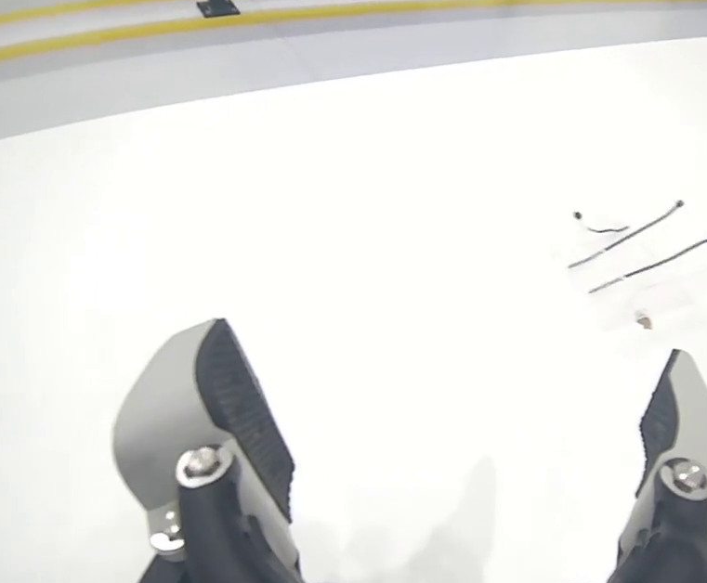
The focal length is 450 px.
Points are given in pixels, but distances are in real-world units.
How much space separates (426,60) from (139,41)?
1065 millimetres

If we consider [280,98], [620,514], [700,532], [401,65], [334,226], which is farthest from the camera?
[401,65]

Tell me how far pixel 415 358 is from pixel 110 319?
17.6 cm

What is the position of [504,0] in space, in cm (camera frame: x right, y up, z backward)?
(74.6, 147.2, -222.0)

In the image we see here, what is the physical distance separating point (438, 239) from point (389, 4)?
2179mm

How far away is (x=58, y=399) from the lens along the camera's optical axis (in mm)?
248

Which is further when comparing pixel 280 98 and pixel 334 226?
pixel 280 98

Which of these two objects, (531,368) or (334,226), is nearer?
(531,368)

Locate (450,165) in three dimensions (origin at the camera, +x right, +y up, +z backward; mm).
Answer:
(83, 109, -384)

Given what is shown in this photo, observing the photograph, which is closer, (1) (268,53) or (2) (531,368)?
(2) (531,368)

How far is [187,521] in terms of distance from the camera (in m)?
0.074

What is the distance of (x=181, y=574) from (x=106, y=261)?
26.5 cm

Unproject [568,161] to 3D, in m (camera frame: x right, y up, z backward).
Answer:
(0.197, 0.124, -0.394)

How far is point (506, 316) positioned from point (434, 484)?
0.122 meters

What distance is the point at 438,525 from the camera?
202mm

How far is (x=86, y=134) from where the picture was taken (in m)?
0.400

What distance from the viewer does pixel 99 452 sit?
230 millimetres

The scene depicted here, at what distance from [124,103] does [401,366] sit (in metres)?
1.673

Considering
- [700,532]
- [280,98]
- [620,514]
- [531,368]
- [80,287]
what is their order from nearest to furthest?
1. [700,532]
2. [620,514]
3. [531,368]
4. [80,287]
5. [280,98]

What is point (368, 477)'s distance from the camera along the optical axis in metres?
0.218

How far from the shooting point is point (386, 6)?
6.863ft

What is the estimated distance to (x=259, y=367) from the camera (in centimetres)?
26.0

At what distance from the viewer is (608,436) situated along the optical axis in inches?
8.92
